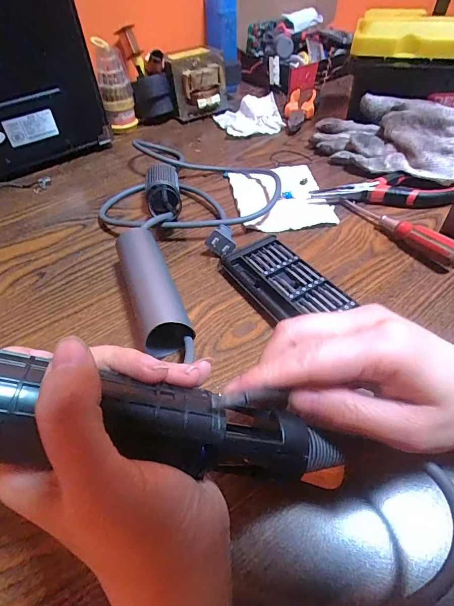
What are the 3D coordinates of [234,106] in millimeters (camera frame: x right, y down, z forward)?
(13, -320, 577)

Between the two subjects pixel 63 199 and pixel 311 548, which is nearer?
pixel 311 548

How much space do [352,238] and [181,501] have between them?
323mm

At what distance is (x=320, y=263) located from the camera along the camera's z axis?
348mm

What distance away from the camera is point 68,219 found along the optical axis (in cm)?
40.6

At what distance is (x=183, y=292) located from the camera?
12.86 inches

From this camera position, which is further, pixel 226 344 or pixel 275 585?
pixel 226 344

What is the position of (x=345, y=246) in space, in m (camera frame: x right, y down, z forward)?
(0.122, -0.059, 0.365)

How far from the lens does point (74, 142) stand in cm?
47.3

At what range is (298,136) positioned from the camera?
1.722ft

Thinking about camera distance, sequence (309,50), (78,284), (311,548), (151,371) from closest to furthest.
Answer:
(151,371) → (311,548) → (78,284) → (309,50)

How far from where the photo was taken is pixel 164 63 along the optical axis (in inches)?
20.50

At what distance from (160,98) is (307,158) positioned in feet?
0.801

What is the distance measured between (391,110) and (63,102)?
0.418 metres

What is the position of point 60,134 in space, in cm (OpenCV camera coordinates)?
(-21.5, -21.8, 45.8)

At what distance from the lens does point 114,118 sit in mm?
521

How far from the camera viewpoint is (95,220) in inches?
15.89

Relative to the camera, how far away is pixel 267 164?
475 mm

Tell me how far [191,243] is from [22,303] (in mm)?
169

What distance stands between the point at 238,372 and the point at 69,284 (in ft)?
0.614

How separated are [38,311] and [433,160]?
1.491 feet

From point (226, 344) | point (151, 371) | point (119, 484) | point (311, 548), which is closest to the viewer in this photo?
point (119, 484)

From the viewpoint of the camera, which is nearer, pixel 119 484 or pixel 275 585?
pixel 119 484
